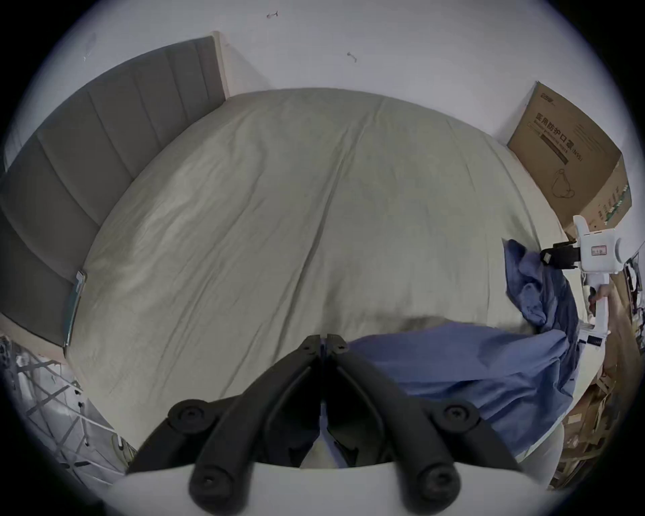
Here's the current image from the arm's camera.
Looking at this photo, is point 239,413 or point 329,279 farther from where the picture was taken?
point 329,279

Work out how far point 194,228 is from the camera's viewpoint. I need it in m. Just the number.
0.235

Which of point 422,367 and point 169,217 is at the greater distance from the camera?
point 169,217

